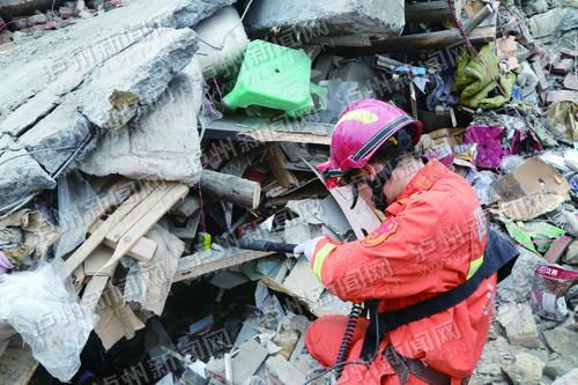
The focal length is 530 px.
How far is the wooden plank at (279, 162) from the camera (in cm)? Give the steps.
Edge pixels: (270, 143), (294, 186)
Physical span ≈ 38.5 cm
Span in pixels = √((294 − 270)² + (186 − 143)²) = 49 px
Depth = focal length × physical span / span in pixels = 530 × 38.5 / 49 = 416.4 cm
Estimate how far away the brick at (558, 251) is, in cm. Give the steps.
Edge pixels: (565, 235), (549, 262)
Physical span ≈ 26.3 cm
Span in pixels = √((565 − 549)² + (262 − 235)²) = 31 px
Depth = focal length × physical span / span in pixels = 530 × 26.3 / 31 = 449.6 cm
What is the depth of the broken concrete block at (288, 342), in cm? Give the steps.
Edge pixels: (292, 328), (279, 354)
Physical span ≈ 20.4 cm
Span in pixels = √((292 − 279)² + (354 − 328)²) = 29 px
Depth = focal length × physical span / span in pixels = 530 × 20.4 / 29 = 372.8 cm
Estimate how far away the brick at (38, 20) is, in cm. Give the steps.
Edge pixels: (27, 21), (47, 17)
Physical span ≈ 21.6 cm
Span in pixels = √((47 − 27)² + (21 − 17)²) = 20 px
Depth = focal length × physical span / span in pixels = 530 × 21.6 / 20 = 572.4 cm
